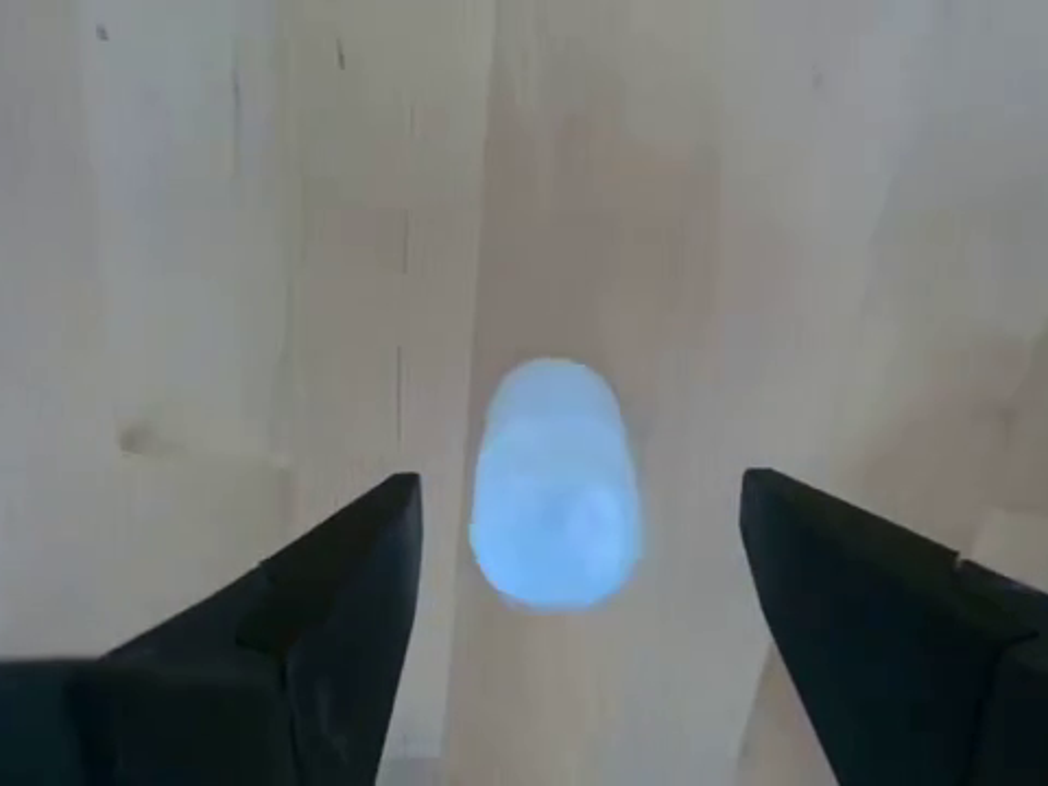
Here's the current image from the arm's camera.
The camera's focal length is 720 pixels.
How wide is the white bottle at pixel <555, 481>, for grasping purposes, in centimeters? 3 centimeters
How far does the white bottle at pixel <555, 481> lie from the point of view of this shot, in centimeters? 13 centimeters
